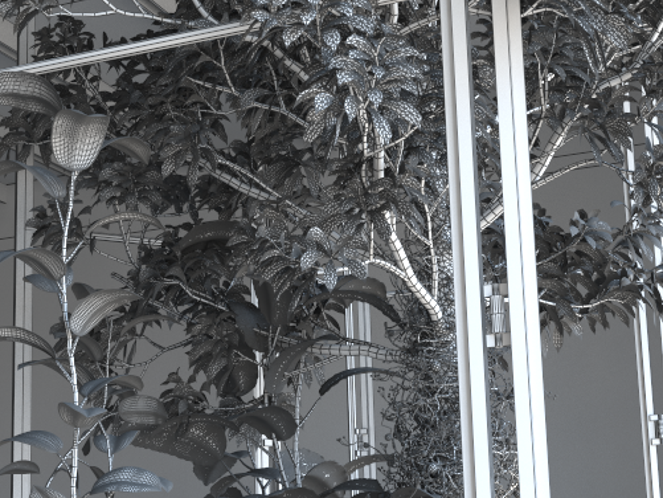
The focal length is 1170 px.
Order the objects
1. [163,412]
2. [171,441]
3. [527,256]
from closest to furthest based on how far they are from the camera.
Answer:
[527,256]
[163,412]
[171,441]

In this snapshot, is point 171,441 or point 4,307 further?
point 4,307

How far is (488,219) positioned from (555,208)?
5249 millimetres

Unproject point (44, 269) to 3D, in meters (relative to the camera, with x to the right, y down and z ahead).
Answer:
(-0.52, 0.04, 2.15)

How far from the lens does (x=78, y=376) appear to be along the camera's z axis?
2.22 metres

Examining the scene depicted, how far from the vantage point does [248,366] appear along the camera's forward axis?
3417 mm

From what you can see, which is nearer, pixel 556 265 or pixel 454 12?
pixel 454 12

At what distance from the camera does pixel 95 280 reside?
9330mm

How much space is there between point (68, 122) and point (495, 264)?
1862 mm

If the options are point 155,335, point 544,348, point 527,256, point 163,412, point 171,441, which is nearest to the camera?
point 527,256

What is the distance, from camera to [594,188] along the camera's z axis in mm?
7972

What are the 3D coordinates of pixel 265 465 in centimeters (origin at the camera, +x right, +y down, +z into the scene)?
(-22, 71, 381)

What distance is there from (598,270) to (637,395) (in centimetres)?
446

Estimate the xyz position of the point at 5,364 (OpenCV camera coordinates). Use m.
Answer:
(-2.61, 0.93, 9.48)

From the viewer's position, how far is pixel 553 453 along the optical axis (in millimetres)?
7664

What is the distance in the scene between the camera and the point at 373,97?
2041 mm

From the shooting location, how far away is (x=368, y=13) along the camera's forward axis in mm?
2213

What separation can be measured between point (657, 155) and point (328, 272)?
78cm

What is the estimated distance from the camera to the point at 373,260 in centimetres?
261

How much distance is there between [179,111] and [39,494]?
107 centimetres

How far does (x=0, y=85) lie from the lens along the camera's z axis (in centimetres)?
229

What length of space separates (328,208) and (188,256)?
36.2 inches

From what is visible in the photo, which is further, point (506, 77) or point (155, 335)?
point (155, 335)
